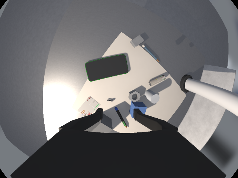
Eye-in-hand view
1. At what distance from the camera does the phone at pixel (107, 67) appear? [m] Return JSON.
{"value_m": 0.290}
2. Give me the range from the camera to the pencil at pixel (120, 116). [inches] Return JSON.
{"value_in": 13.7}
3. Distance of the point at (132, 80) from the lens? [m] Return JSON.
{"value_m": 0.323}
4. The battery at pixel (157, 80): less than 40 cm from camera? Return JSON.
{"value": true}
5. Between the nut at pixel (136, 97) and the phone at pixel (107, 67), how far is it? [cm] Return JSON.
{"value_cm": 15.5}
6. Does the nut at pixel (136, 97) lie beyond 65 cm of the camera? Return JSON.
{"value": false}
